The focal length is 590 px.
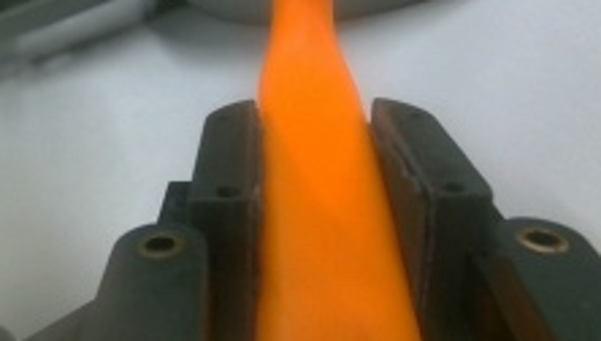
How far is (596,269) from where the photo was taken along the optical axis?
68mm

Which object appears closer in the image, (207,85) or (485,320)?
(485,320)

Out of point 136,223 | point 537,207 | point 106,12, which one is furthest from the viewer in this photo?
point 106,12

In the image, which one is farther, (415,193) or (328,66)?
(328,66)

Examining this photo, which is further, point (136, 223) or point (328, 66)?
point (136, 223)

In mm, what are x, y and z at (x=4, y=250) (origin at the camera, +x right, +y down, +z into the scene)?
(-106, 28, 205)

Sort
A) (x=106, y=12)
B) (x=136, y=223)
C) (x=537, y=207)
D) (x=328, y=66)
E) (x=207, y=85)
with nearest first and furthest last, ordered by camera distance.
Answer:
1. (x=328, y=66)
2. (x=537, y=207)
3. (x=136, y=223)
4. (x=207, y=85)
5. (x=106, y=12)

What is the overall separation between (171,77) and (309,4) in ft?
0.532

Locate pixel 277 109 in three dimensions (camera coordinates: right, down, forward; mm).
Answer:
(-4, -10, 97)

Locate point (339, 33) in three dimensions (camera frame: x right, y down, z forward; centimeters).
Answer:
(1.7, -6.0, 25.6)

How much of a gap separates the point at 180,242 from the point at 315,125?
32 mm

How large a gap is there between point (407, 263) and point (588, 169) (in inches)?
4.47

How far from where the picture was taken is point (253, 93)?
238 mm

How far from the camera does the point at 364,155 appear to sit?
3.69 inches

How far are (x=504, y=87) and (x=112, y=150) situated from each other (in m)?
0.150

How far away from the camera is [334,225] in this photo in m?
0.084

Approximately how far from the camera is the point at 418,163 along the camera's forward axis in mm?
85

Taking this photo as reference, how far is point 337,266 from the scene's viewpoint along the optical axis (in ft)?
0.260

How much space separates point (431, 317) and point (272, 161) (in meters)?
0.032

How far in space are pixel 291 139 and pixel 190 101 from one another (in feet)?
0.522

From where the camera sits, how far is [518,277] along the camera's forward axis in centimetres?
6.7

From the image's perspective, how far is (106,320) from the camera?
59 mm

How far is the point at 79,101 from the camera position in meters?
0.265
